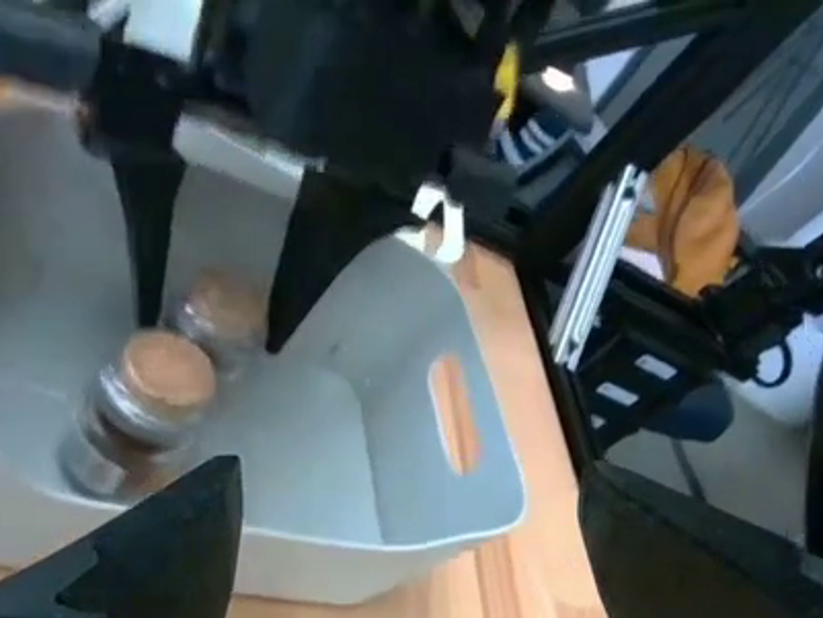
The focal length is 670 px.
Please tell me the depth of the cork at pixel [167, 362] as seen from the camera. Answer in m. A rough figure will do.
0.20 metres
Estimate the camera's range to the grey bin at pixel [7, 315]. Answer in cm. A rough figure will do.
25 centimetres
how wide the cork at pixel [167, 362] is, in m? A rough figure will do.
0.03 metres
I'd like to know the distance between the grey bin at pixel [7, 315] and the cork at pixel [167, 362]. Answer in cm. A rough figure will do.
9 centimetres
